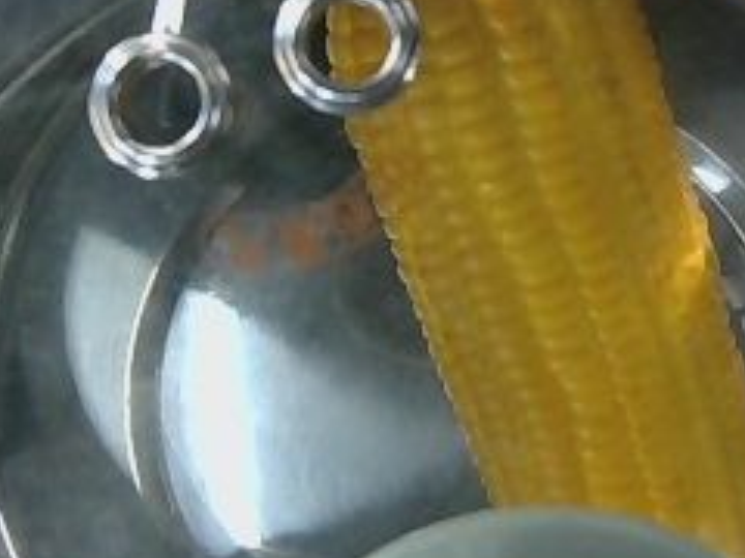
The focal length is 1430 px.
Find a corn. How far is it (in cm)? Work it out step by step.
Pixel: (566, 265)
Opposite edges: (419, 325), (708, 239)
Apparent size = sqrt((708 - 419)^2 + (325 - 239)^2) = 302 px
Actual size ≈ 4.9 cm
Distance = focal length * actual size / apparent size = 1430 * 4.9 / 302 = 23.2 cm
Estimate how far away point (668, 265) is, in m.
0.227
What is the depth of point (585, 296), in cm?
22.2
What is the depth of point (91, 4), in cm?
18.6
